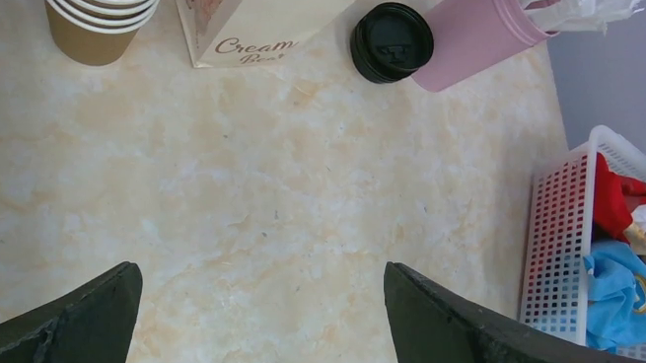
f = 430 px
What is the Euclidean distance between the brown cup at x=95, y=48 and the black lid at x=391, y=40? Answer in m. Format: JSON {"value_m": 0.357}
